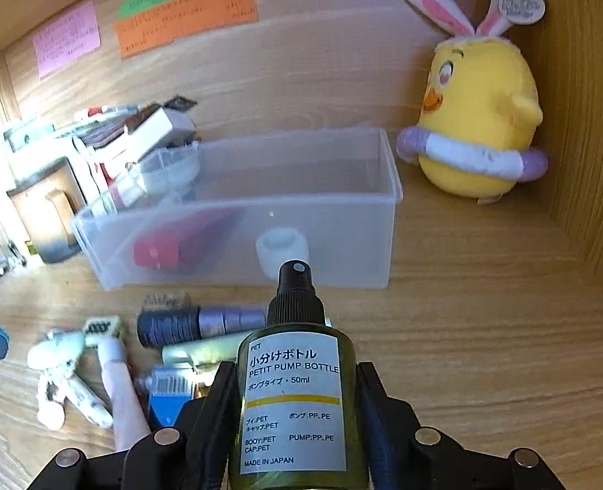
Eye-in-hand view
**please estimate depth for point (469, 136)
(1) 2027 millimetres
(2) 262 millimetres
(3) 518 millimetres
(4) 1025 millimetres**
2

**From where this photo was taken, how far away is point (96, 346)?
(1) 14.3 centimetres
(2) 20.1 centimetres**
2

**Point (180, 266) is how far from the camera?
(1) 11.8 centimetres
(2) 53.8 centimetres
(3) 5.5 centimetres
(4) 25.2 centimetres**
4

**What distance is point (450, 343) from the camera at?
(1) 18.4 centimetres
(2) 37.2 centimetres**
1

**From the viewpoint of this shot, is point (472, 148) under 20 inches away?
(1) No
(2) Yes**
2

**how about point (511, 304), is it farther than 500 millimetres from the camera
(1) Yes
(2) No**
2

